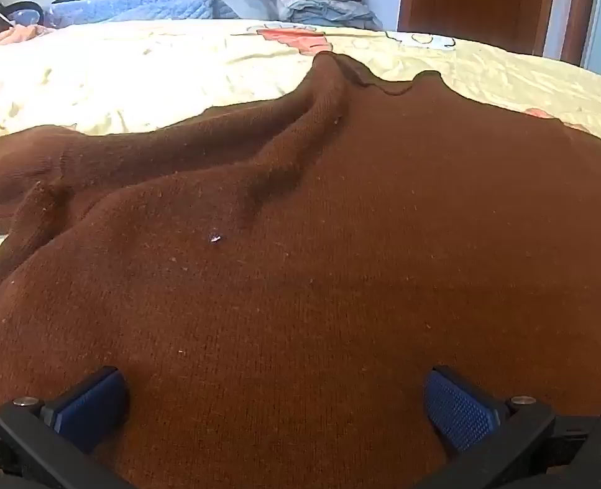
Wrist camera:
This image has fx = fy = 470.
depth at point (83, 13) - 0.813 meters
farther of point (106, 180) and point (327, 300) - point (106, 180)
point (172, 114) observed depth - 0.318 meters
depth at point (596, 25) - 1.169 meters
depth of point (9, 293) - 0.157 meters
